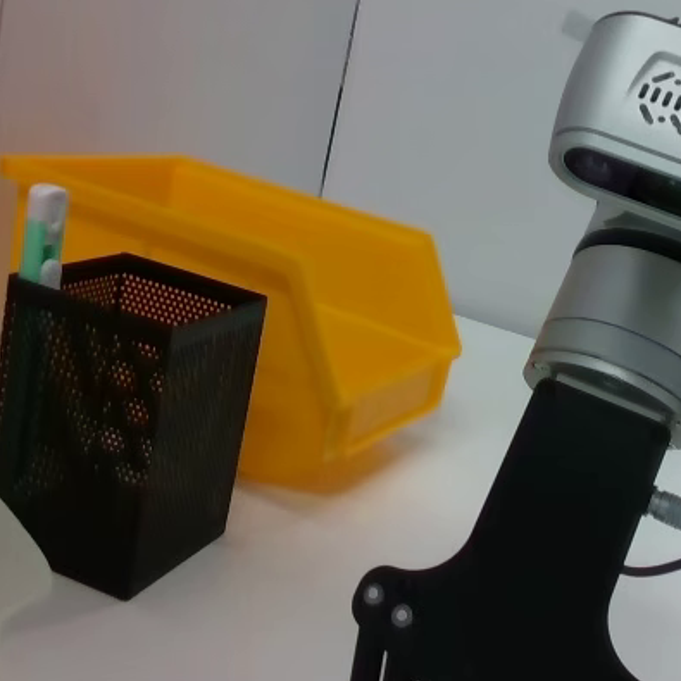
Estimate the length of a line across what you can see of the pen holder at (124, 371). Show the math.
True size ≈ 13.4 cm
Opposite edges: (86, 584), (143, 259)
Size in pixels = √((143 − 86)² + (584 − 259)²) = 330 px
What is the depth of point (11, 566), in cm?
31.6
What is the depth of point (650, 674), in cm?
42.9
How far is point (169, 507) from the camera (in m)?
0.404
